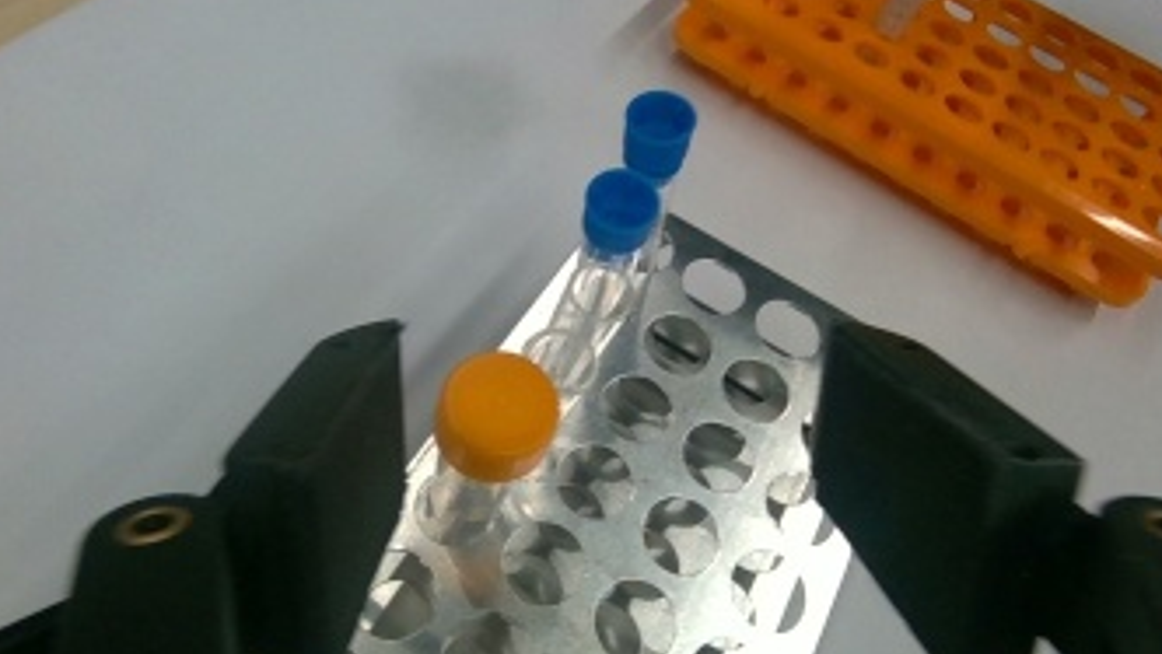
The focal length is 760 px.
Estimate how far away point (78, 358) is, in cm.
25.2
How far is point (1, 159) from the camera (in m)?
0.28
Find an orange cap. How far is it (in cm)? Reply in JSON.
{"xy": [498, 396], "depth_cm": 13.0}
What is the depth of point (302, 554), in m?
0.07
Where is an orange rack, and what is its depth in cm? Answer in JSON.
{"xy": [1051, 138], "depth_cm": 32.0}
